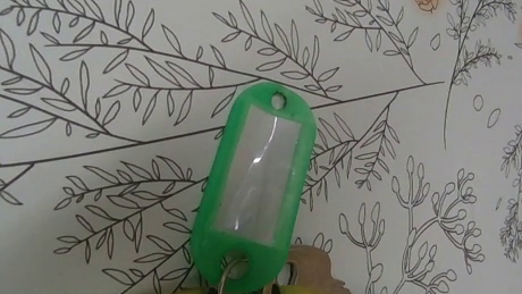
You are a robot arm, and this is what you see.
Scanning upward from the bottom edge of the image, which of the brass key at x=310, y=267 or the green key at x=257, y=191 do you hit last?
1. the green key 2. the brass key
1.
Plotting raw top-origin pixel (x, y) centers on a standard y-up chart, which point sits nearer the chart's bottom, the green key at x=257, y=191 or the brass key at x=310, y=267?
1. the green key 2. the brass key
1.
